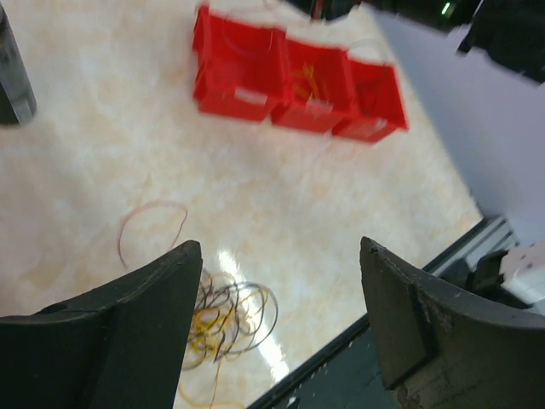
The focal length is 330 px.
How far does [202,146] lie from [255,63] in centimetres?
18.6

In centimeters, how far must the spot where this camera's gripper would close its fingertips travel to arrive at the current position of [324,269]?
37.7

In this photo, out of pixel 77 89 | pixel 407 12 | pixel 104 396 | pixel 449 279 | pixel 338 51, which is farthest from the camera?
pixel 449 279

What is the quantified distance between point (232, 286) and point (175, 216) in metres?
0.118

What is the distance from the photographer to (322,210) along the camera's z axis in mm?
542

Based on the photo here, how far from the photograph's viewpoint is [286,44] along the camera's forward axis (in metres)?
0.505

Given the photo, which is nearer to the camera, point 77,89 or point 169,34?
point 77,89

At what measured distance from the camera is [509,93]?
0.681 meters

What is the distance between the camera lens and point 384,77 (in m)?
0.625

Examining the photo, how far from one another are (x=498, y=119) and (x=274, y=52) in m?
0.530

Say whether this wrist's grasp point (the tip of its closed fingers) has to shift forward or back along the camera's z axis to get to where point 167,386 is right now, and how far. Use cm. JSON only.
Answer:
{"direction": "back", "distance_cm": 4.3}

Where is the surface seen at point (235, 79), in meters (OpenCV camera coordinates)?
(-0.067, -0.203, 0.537)

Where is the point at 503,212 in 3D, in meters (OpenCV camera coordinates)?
(0.534, 0.018, 0.775)

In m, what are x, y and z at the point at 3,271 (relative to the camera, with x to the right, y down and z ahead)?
(-0.277, 0.067, 0.333)

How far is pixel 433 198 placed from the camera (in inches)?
26.81

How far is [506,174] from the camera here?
739 millimetres

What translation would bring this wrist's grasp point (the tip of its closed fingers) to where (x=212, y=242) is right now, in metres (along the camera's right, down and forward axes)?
(-0.087, 0.030, 0.293)

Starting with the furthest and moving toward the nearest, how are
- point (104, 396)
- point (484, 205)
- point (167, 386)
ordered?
point (484, 205) → point (167, 386) → point (104, 396)

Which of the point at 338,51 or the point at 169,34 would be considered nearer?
the point at 169,34

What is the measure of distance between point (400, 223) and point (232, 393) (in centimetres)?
40.7

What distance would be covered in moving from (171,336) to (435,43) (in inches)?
34.04

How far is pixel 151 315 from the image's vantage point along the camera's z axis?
0.093m

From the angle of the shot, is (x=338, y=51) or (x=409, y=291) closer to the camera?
(x=409, y=291)

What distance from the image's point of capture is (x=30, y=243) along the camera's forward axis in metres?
0.350

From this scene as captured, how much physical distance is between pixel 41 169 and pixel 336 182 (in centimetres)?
42.1

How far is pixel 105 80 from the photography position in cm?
44.0

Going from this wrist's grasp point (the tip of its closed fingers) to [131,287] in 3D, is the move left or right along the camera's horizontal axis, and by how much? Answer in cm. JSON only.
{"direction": "left", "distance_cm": 4.0}
